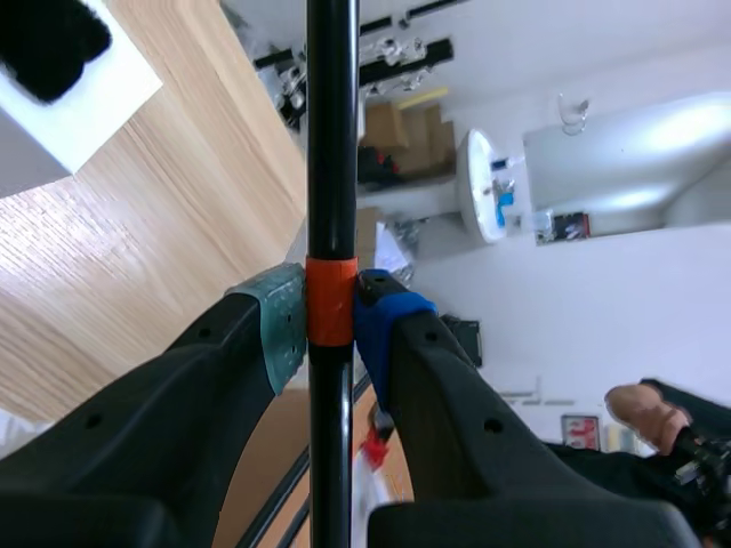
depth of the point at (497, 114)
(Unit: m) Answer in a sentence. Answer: The estimated depth of the point at (497, 114) from the camera is 2.16 m.
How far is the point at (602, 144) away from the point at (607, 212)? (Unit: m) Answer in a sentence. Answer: The distance separating the point at (602, 144) and the point at (607, 212) is roughly 0.36 m.
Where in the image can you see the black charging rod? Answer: (330, 137)
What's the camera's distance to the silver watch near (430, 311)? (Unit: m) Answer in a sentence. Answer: I'd need a view that shows the silver watch, and this one doesn't.
